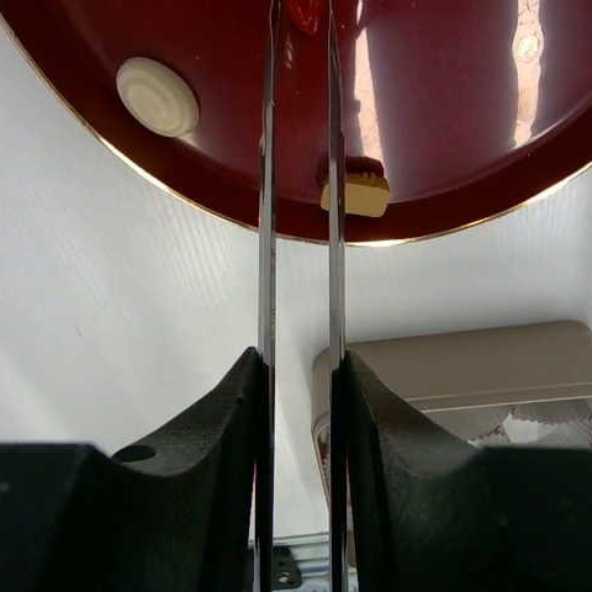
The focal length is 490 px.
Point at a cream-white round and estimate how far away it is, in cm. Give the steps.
Position in the image: (157, 96)
Endpoints: (135, 118), (178, 75)
Span in the image = sqrt((178 - 135)^2 + (118 - 75)^2) = 61 px
Actual span: about 2.7 cm
Distance = focal length * actual span / span in the image = 490 * 2.7 / 61 = 21.7 cm
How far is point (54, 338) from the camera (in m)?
0.313
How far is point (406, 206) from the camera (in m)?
0.248
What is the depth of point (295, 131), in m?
0.230
